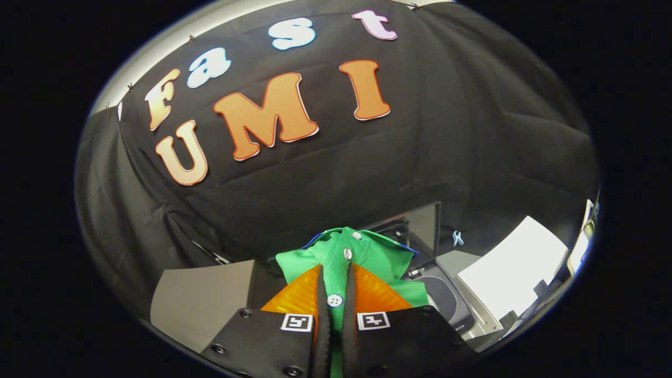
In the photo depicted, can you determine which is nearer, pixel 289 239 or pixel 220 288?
pixel 220 288

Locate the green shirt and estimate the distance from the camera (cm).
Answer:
(360, 252), 15.2 cm

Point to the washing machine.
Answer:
(448, 300)

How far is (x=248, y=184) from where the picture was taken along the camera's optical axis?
0.753m

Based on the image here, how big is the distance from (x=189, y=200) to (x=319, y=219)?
74.8 centimetres

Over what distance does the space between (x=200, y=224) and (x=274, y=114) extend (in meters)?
0.881

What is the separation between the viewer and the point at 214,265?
94.7cm

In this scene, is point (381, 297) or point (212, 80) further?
point (212, 80)

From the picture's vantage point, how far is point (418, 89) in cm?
63.8

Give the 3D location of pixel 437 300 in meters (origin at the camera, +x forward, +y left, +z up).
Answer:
(0.346, -0.277, -0.347)

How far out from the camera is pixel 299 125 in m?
0.664

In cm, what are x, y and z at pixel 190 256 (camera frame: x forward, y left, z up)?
(77.7, 91.3, -47.4)

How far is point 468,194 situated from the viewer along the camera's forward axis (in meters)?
0.862

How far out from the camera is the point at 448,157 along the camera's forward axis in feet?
2.559

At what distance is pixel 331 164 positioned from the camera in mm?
755

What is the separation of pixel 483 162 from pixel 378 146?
0.620 meters

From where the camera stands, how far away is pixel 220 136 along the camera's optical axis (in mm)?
635

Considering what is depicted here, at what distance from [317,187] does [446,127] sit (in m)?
0.709

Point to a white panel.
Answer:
[512, 274]

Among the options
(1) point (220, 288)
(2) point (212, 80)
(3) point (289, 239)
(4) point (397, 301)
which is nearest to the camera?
(4) point (397, 301)
